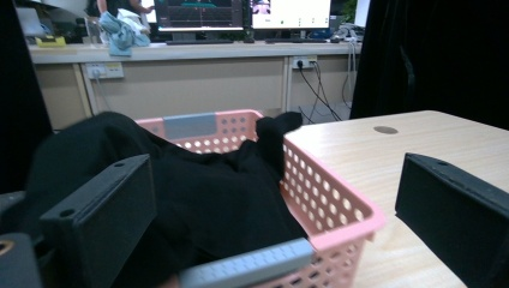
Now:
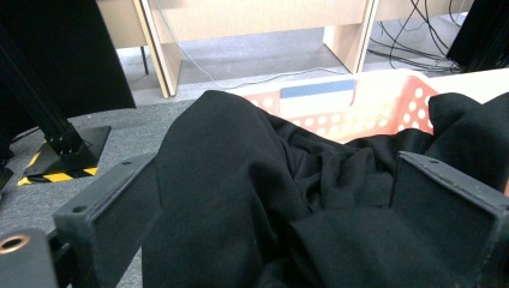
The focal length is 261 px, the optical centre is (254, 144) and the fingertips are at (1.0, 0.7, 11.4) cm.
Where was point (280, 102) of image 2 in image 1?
[164, 129]
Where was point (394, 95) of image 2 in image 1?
[243, 125]
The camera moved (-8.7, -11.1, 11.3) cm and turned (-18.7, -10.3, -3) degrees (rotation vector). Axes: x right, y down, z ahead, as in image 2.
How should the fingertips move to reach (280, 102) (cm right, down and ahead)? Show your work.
Match in image 1: (164, 129)
Lens distortion: small
Corrected for the turn = (164, 129) rotated by (18.7, 10.3, 3) degrees = (213, 37)
Parallax in x = 213 - 280 = -67 px
Pixels from centre = 213 - 254 = -41 px
Depth = (focal length · move right - pixels from centre · move ahead) / parallax = (261 · (-8.7) - (-41) · 11.3) / (-67) = (-2270.7 - (-463.3)) / (-67) = -1807.4 / (-67) = 27.0 cm
Right of the camera = (x - centre x) · depth / focal length = (280 - 254) · 27.0 / 261 = 2.7 cm
Down from the camera = (y - centre y) · depth / focal length = (102 - 144) · 27.0 / 261 = -4.3 cm
Offset = (right, down, depth) - fingertips = (2.7, -4.3, 27.0) - (1.0, 0.7, 11.4) = (1.7, -5.0, 15.6) cm
Between the fingers? no
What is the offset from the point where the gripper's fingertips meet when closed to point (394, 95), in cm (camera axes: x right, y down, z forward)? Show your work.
Match in image 1: (243, 125)
Lens distortion: small
Corrected for the turn = (243, 125) rotated by (18.7, 10.3, 3) degrees = (295, 34)
Parallax in x = 295 - 394 = -99 px
Pixels from centre = 295 - 254 = 41 px
Depth = (focal length · move right - pixels from centre · move ahead) / parallax = (261 · (-8.7) - 41 · 11.3) / (-99) = (-2270.7 - 463.3) / (-99) = -2734 / (-99) = 27.6 cm
Right of the camera = (x - centre x) · depth / focal length = (394 - 254) · 27.6 / 261 = 14.8 cm
Down from the camera = (y - centre y) · depth / focal length = (95 - 144) · 27.6 / 261 = -5.2 cm
Offset = (right, down, depth) - fingertips = (14.8, -5.2, 27.6) - (1.0, 0.7, 11.4) = (13.8, -5.9, 16.2) cm
Between the fingers? no
